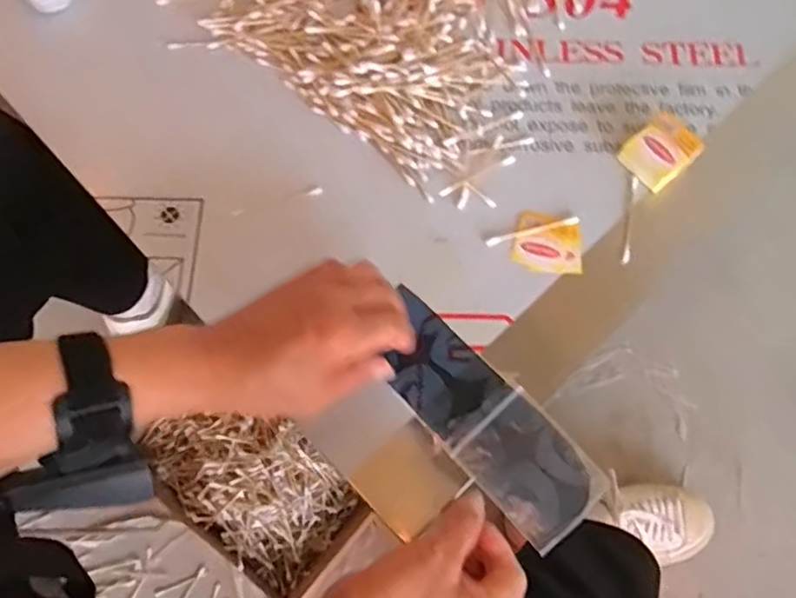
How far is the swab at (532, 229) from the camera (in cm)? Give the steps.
Edges: (485, 243), (579, 219)
Actual size ≈ 7.3 cm
Size in pixels = √((579 - 485)² + (243 - 219)²) = 97 px
Focal length ≈ 640 px
Distance from the camera = focal length · actual size / size in pixels = 640 · 7.3 / 97 = 48.2 cm
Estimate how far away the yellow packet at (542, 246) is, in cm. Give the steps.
Edges: (511, 243), (582, 243)
Actual size ≈ 5.3 cm
Size in pixels = 582 - 511 = 71 px
Distance from the camera = focal length · actual size / size in pixels = 640 · 5.3 / 71 = 47.8 cm
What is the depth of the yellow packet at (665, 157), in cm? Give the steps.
Edges: (634, 176), (685, 125)
Actual size ≈ 5.6 cm
Size in pixels = √((685 - 634)² + (176 - 125)²) = 72 px
Distance from the camera = focal length · actual size / size in pixels = 640 · 5.6 / 72 = 49.8 cm
